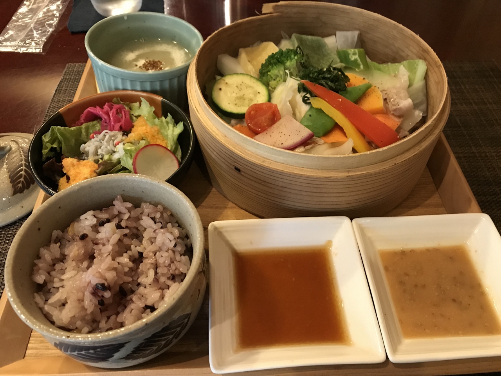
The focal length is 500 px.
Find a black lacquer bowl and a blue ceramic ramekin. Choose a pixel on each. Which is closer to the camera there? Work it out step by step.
Black lacquer bowl: at (100, 100), depth ≈ 37.9 cm
Blue ceramic ramekin: at (137, 30), depth ≈ 43.2 cm
Compare the depths: 37.9 < 43.2
Closer to the camera: black lacquer bowl
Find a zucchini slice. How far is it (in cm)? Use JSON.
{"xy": [238, 94], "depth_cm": 38.1}
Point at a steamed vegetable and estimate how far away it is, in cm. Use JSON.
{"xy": [355, 116], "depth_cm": 34.2}
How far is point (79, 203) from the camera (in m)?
0.286
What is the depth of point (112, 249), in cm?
27.5
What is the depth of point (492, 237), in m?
0.324
